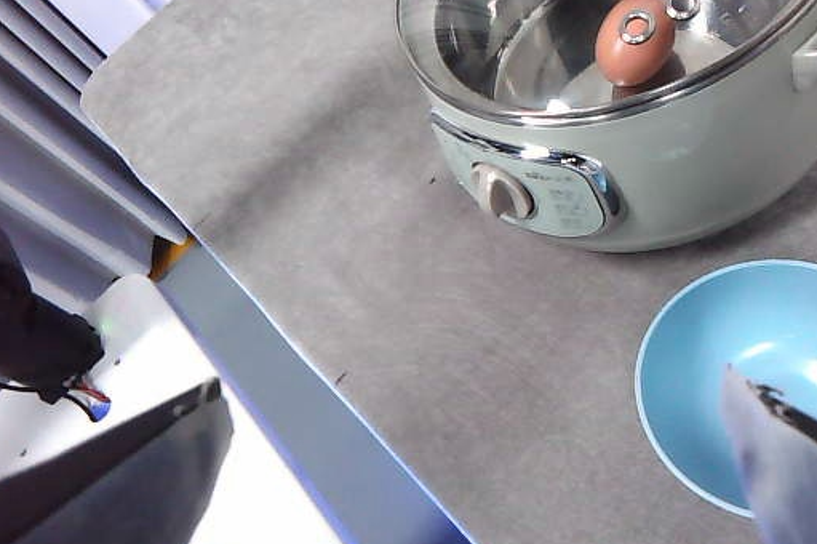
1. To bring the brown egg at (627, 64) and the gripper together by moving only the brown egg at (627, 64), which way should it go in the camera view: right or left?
Left
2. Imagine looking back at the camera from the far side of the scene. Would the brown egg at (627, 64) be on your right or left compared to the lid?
Left
